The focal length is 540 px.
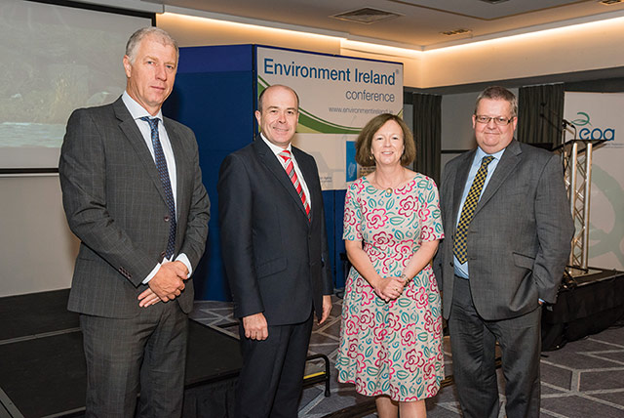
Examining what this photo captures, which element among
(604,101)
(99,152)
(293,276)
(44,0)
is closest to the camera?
(99,152)

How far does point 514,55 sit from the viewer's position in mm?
8102

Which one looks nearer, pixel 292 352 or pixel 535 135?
pixel 292 352

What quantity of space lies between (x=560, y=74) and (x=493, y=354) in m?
6.34

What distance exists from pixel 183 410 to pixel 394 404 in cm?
108

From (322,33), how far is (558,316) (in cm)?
515

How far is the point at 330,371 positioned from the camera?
150 inches

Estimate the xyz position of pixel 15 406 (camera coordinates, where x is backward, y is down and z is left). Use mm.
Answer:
(-2492, 914, 1374)

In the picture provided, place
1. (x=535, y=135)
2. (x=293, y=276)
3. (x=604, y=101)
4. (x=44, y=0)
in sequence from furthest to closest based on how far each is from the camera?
(x=535, y=135)
(x=604, y=101)
(x=44, y=0)
(x=293, y=276)

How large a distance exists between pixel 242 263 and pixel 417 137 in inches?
336

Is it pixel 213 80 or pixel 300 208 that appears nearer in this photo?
pixel 300 208

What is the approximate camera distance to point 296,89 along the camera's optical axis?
594 cm

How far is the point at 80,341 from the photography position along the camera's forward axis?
135 inches

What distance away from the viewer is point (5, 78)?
5.29 m

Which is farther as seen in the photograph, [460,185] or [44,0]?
[44,0]

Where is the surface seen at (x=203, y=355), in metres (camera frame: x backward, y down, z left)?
(-3.21, 0.87, 0.65)

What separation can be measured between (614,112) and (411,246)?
5.57 metres

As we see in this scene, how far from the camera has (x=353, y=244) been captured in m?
2.57

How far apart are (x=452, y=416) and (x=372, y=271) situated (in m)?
1.35

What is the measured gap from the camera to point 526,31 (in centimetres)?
781

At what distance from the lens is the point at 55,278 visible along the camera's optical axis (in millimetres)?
5773

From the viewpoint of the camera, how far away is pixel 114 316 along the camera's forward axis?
6.07 feet

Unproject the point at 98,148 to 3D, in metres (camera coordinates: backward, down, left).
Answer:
(-1.83, -0.20, 0.72)
